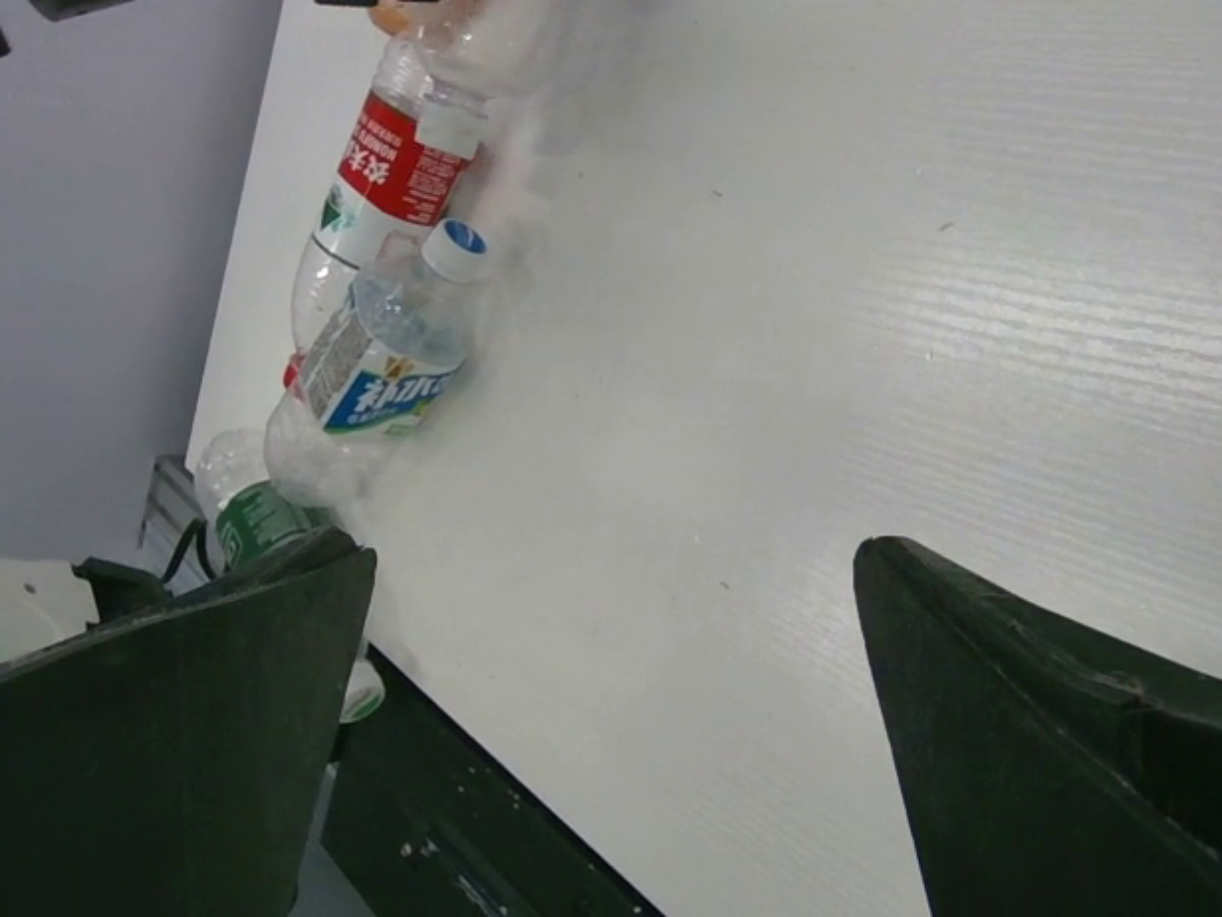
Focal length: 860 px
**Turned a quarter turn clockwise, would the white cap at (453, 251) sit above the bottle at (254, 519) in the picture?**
no

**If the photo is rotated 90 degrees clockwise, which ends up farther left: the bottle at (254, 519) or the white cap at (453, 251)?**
the bottle

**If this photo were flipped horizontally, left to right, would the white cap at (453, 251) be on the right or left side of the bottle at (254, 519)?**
left

